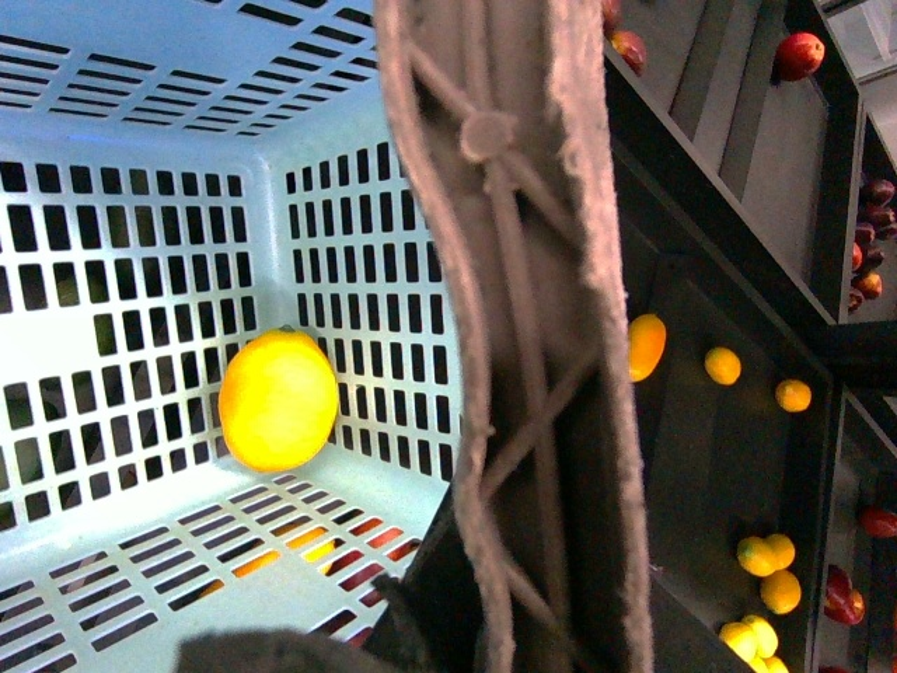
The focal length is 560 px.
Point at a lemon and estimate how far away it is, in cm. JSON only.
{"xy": [279, 400], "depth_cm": 29.6}
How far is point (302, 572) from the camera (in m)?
0.25
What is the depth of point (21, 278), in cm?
24.7
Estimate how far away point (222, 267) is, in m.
0.32
